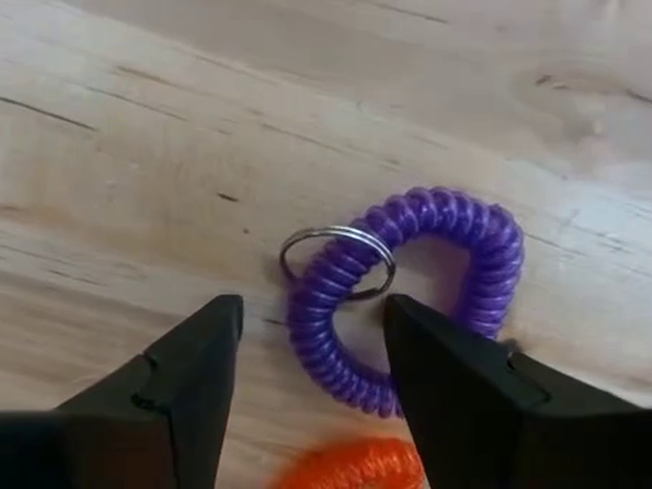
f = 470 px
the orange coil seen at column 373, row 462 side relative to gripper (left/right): right
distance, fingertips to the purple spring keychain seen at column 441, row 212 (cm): 3.7
